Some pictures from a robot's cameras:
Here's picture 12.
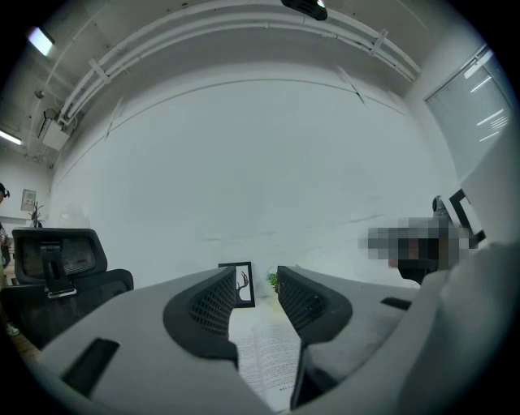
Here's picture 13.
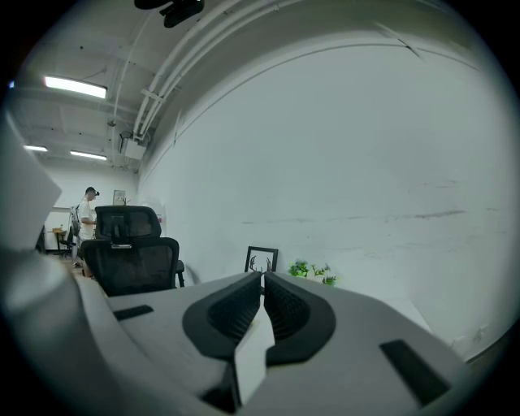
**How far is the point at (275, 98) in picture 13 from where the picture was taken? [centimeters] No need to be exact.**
I'd say 57 centimeters.

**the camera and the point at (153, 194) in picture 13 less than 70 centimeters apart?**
No

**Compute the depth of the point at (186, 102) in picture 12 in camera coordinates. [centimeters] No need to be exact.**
I'd say 67 centimeters.

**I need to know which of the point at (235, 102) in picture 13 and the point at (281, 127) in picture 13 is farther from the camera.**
the point at (235, 102) in picture 13

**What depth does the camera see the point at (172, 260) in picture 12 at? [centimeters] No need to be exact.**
Its depth is about 54 centimeters.

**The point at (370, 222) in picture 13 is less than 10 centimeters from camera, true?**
No

